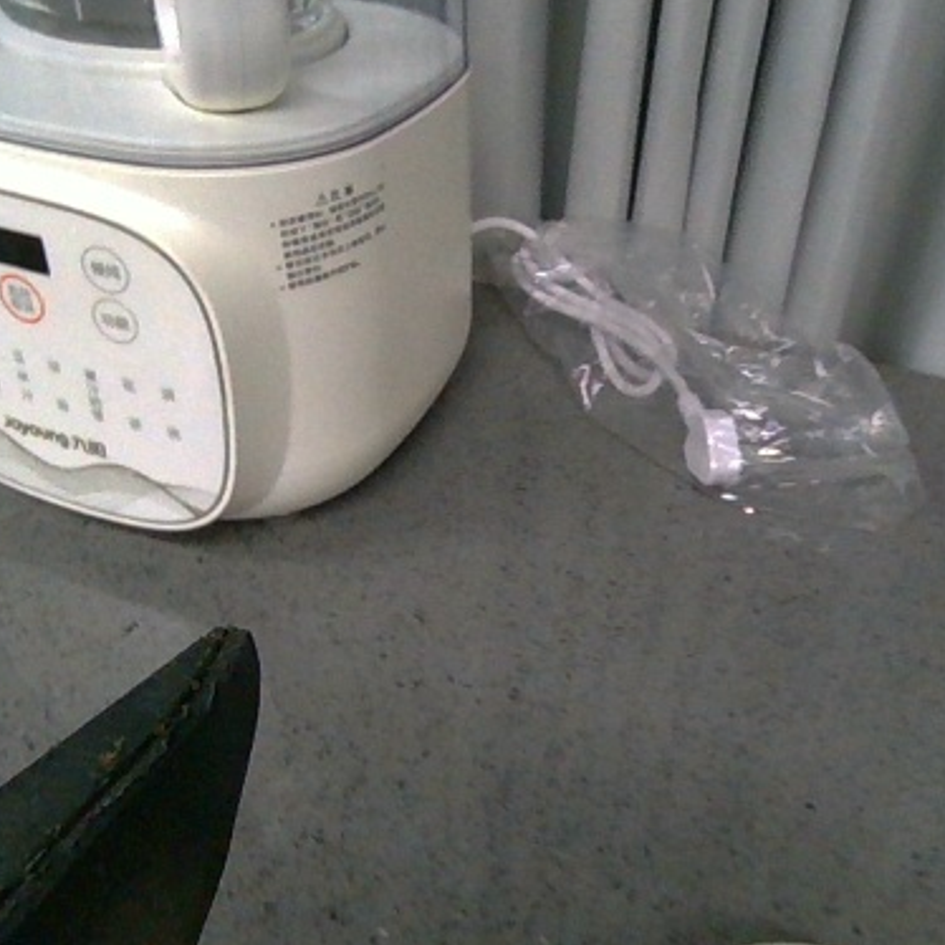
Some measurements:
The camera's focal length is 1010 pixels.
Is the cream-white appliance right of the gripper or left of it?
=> Left
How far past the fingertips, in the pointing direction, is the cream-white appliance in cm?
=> About 23.8 centimeters
